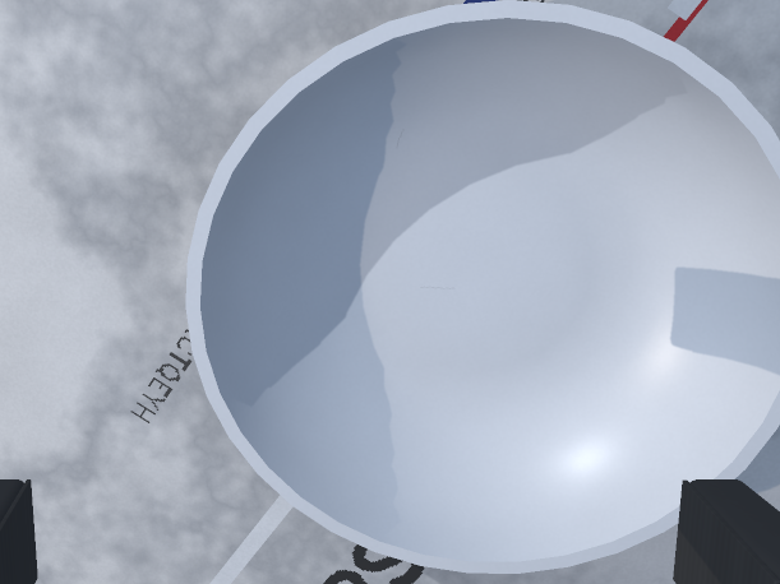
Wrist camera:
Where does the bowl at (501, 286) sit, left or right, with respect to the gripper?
right
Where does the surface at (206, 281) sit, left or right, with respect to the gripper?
left
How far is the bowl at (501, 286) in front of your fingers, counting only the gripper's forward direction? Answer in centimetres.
approximately 8.1 cm
